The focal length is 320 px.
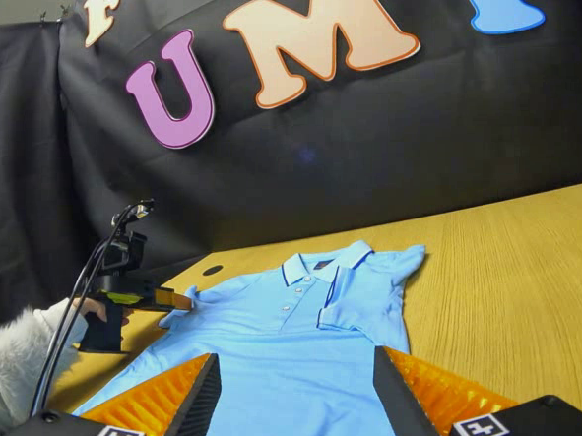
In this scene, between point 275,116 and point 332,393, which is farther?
point 275,116

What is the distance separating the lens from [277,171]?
692 millimetres

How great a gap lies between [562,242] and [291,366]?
0.397m

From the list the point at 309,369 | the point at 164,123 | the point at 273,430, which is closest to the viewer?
the point at 273,430

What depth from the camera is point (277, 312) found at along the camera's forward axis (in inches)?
16.79

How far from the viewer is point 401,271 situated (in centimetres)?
38.6

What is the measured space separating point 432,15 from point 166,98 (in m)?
0.650

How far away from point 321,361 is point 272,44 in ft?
2.148

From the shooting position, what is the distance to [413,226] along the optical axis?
564mm

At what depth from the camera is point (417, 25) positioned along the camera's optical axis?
455 mm

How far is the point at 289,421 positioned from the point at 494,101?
63.3 centimetres

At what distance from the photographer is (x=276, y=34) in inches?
22.11

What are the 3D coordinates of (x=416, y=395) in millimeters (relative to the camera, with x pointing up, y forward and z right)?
(-73, 91, 46)

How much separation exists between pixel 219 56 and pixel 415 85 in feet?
1.427

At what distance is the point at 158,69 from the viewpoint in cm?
67.5

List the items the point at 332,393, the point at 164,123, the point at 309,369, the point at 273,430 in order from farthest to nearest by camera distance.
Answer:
1. the point at 164,123
2. the point at 309,369
3. the point at 332,393
4. the point at 273,430

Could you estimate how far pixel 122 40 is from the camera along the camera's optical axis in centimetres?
67.1

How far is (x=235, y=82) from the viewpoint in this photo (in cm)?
63.3

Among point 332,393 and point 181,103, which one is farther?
point 181,103

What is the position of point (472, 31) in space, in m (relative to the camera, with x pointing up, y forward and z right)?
(0.398, 0.413, 0.338)

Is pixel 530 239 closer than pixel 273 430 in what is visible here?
No

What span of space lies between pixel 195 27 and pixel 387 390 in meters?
0.830

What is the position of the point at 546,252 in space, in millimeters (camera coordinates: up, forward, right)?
(-50, 307, 333)
